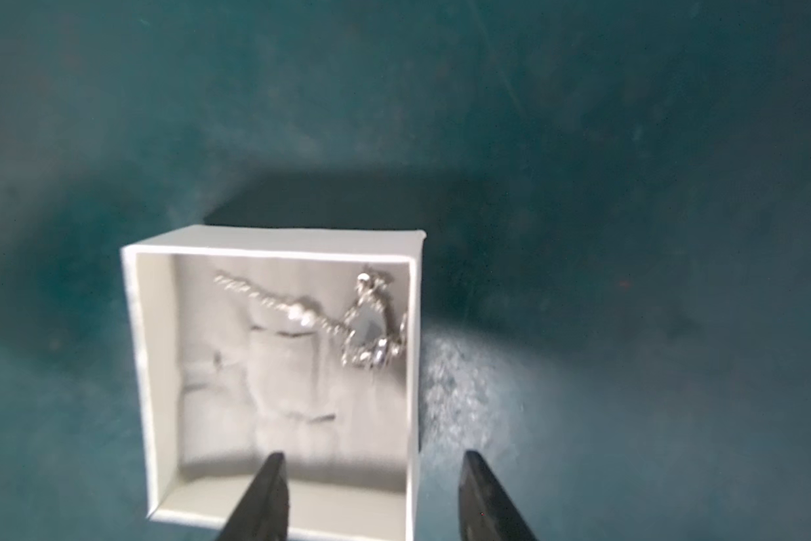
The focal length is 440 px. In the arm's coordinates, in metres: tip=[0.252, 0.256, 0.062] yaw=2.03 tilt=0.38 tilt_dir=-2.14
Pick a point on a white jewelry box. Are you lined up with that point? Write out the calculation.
White jewelry box: at (197, 330)
Spot straight below the gripper: (390, 395)
Offset right in the image ≈ -0.062 m
Offset up in the image ≈ 0.014 m
Image right, in the arm's axes = (cos(yaw), sin(yaw)) = (cos(2.03), sin(2.03)) = (-0.443, 0.896)
Image up, in the arm's axes = (-sin(yaw), cos(yaw)) = (-0.896, -0.443)
Move = offset right × image right + offset up × image up = -0.062 × (-0.443, 0.896) + 0.014 × (-0.896, -0.443) = (0.015, -0.062) m
New position = tip + move = (0.252, 0.256) + (0.015, -0.062) = (0.267, 0.194) m
Length of the move = √(0.015² + (-0.062)²) = 0.064 m
Lined up (within 0.02 m)? 0.064 ≥ 0.02, so no
